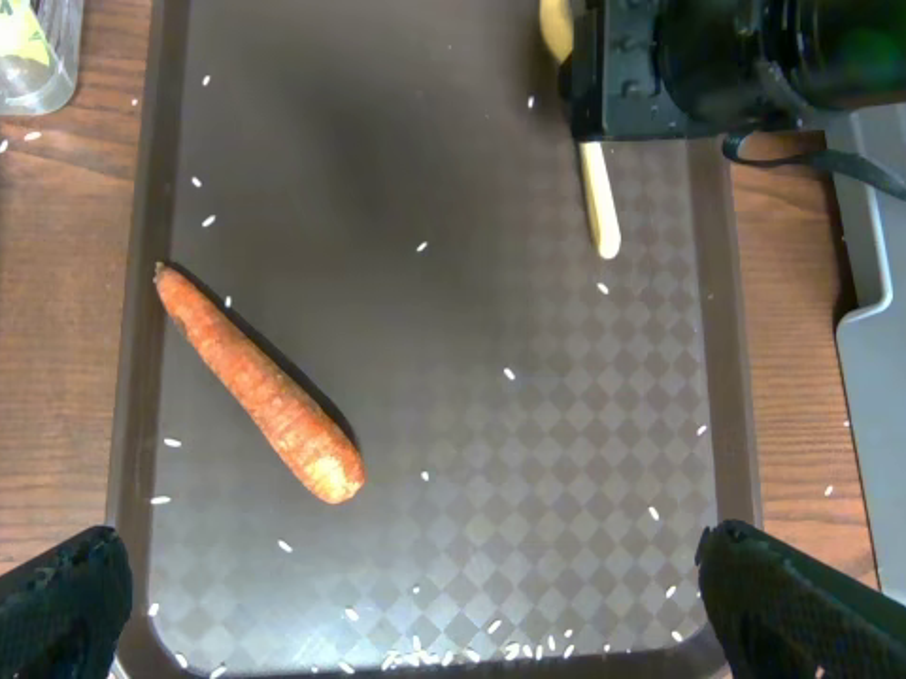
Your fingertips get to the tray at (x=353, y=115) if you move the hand 2.8 cm left, 3.8 cm up and 25.6 cm forward.
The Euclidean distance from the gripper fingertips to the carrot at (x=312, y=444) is 15.8 cm.
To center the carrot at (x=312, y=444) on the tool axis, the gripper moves 3.9 cm left and 7.5 cm down.
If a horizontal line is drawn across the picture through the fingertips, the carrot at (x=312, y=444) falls above it.
